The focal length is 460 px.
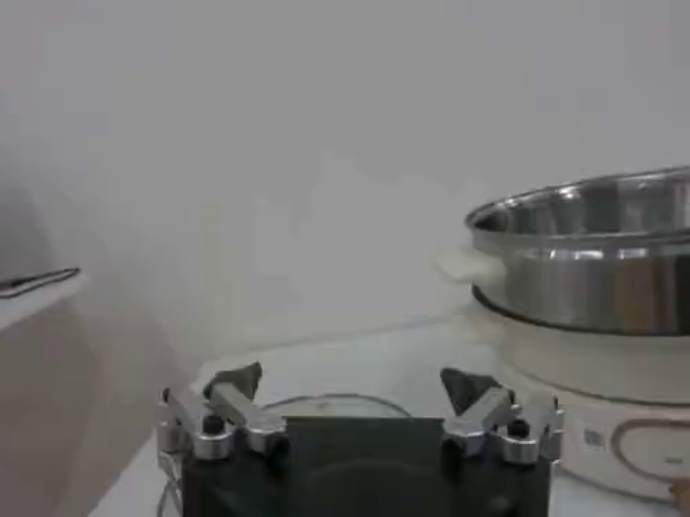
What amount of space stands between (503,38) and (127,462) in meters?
1.065

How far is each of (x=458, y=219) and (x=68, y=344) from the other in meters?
0.783

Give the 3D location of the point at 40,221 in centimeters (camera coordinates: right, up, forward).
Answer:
(-56.4, 6.9, 83.2)

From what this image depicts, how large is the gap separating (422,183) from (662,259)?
483 mm

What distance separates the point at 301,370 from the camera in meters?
0.729

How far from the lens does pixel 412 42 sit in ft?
2.306

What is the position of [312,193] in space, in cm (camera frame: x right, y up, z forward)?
(-5.5, 10.9, 77.6)

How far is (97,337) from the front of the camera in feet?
2.906

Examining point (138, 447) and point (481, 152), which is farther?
point (138, 447)

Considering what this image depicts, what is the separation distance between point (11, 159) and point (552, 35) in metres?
0.922

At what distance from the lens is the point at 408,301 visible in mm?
808

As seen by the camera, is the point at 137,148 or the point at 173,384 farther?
the point at 173,384

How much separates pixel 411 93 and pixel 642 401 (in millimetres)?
541

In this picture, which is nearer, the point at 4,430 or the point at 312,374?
the point at 312,374

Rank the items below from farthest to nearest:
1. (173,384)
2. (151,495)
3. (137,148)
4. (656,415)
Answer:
1. (173,384)
2. (137,148)
3. (151,495)
4. (656,415)

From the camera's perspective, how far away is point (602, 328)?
0.324 m

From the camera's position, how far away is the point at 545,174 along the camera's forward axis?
2.413 feet

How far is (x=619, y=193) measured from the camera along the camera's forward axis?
520 mm

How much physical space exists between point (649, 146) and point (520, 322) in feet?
1.679

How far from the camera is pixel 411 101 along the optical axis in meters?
0.725

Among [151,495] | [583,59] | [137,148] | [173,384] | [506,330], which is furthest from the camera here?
[173,384]

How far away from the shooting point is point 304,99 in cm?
73.7

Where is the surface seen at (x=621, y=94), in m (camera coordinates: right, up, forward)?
(0.408, 0.242, 0.693)
